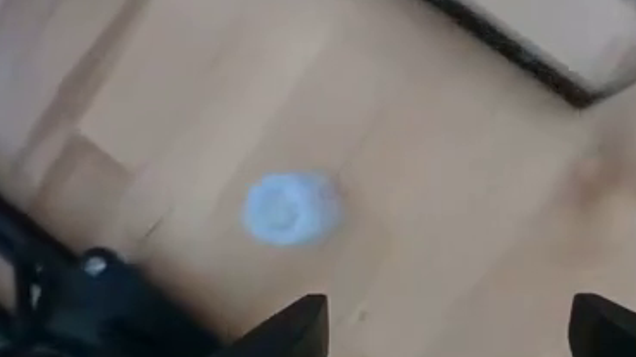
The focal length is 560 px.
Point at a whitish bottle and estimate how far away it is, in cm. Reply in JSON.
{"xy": [286, 209], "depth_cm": 24.3}
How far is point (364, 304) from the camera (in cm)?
30.5
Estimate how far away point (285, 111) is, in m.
0.305
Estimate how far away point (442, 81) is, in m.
0.292
